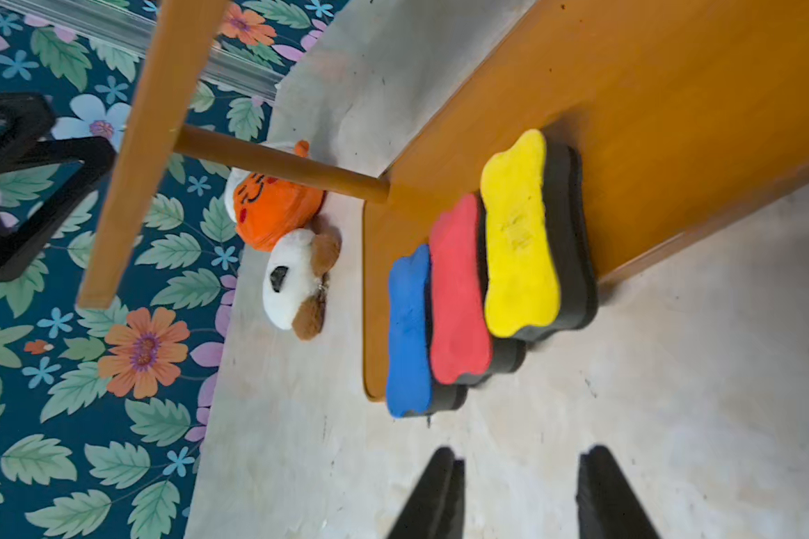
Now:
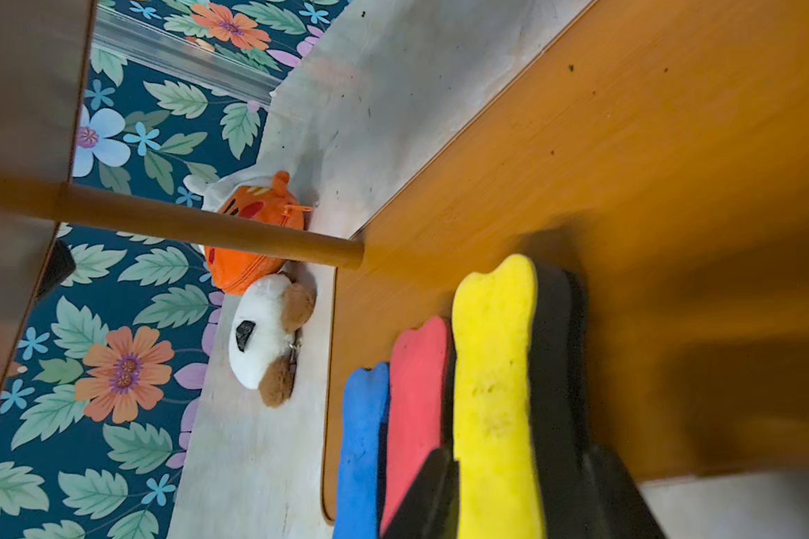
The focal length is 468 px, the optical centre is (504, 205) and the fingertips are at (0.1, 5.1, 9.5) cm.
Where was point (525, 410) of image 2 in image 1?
[542, 224]
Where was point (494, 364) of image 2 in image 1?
[516, 204]
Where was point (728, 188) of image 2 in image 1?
[673, 63]
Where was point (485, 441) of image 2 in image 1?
[513, 255]
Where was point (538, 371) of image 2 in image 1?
[549, 200]
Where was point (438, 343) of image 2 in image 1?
[470, 210]
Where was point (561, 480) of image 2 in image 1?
[567, 266]
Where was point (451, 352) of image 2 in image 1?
[482, 210]
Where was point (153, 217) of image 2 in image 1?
[234, 152]
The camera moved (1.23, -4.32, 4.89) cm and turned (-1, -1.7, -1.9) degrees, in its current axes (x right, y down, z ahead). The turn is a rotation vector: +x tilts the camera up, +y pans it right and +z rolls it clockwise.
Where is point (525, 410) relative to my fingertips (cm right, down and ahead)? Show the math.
Same point in image 1: (542, 224)
Lens distortion: small
Corrected for the turn = (542, 224) rotated by (1, 1.7, 1.9) degrees = (555, 217)
Shift in y = 217 - 410 = -193 px
Pixels from centre = 217 - 205 = 12 px
Depth = (focal length * move down - pixels from centre * move ahead) / shift = (468 * (-4.32) - 12 * 4.89) / (-193) = (-2021.76 - 58.68) / (-193) = -2080.44 / (-193) = 10.8 cm
Right of the camera ~ 0.5 cm
Down from the camera ~ 4.4 cm
From the fingertips = (right, down, depth) - fingertips = (0.5, 4.4, 10.8) - (0.1, 5.1, 9.5) = (0.4, -0.7, 1.3) cm
Would closing now pinch that exact spot? maybe
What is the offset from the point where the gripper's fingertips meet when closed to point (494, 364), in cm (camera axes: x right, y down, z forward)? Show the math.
Same point in image 1: (516, 204)
Lens distortion: small
Corrected for the turn = (516, 204) rotated by (1, 1.7, 1.9) degrees = (530, 196)
Shift in y = 196 - 364 = -168 px
Pixels from centre = 196 - 205 = -9 px
Depth = (focal length * move down - pixels from centre * move ahead) / shift = (468 * (-4.32) - (-9) * 4.89) / (-168) = (-2021.76 - (-44.01)) / (-168) = -1977.75 / (-168) = 11.8 cm
Right of the camera ~ -0.3 cm
Down from the camera ~ 3.8 cm
From the fingertips = (right, down, depth) - fingertips = (-0.3, 3.8, 11.8) - (0.1, 5.1, 9.5) = (-0.4, -1.3, 2.3) cm
Would closing now pinch that exact spot? no
